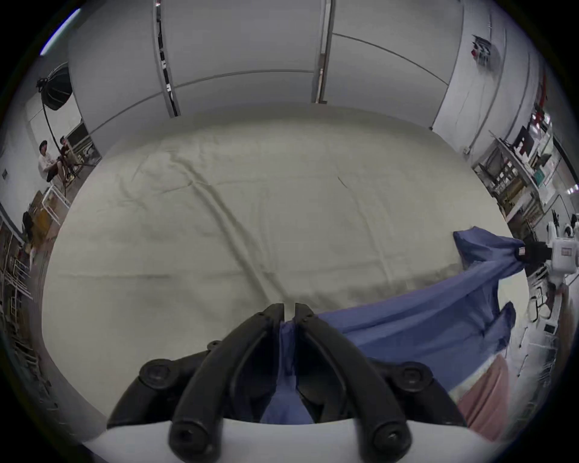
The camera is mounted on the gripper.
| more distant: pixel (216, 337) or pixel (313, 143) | Pixel (313, 143). |
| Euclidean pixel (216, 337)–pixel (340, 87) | 138.5 cm. |
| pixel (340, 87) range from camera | 86.1 cm. |
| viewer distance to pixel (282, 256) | 25.9 cm. |
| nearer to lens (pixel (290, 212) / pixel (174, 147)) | Pixel (290, 212). |
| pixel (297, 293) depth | 23.2 cm. |
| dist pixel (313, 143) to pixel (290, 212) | 25.7 cm. |
